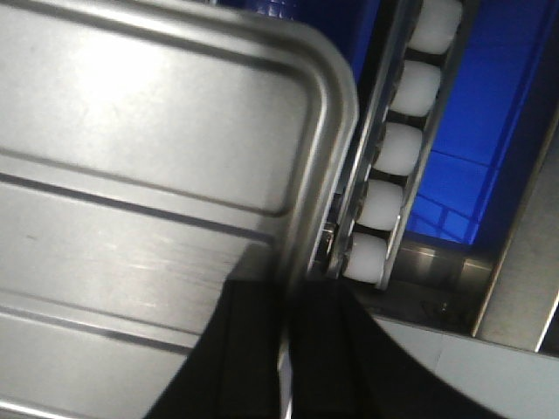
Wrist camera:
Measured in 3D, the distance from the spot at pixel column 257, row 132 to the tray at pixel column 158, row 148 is 2.6cm.
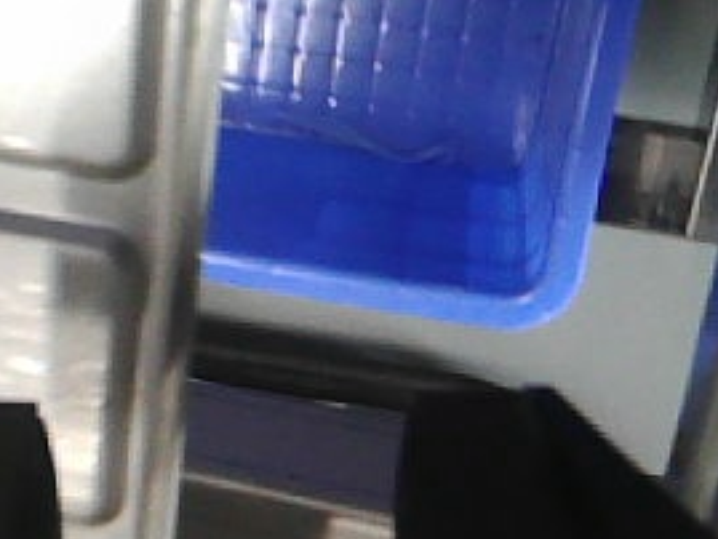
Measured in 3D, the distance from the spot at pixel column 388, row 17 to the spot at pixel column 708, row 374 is 42.9cm.
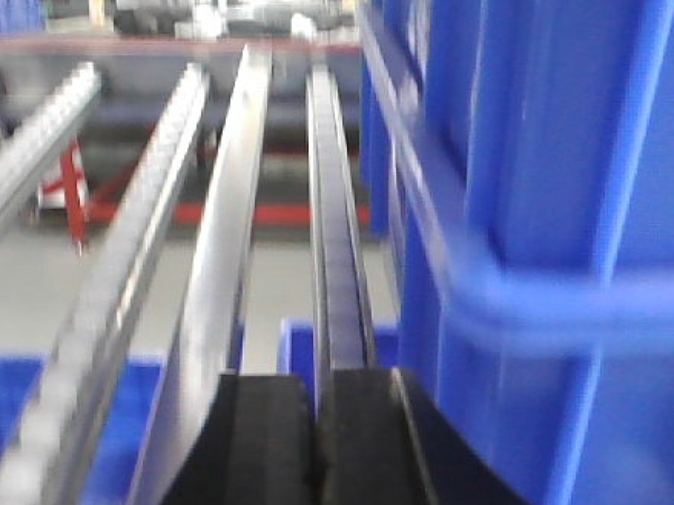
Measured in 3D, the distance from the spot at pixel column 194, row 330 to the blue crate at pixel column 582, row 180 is 28.9cm.
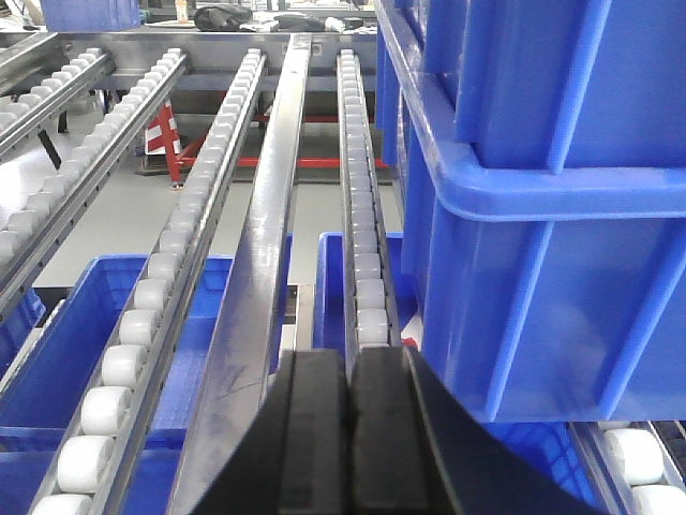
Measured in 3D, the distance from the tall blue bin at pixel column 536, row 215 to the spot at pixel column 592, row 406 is 15.2cm.
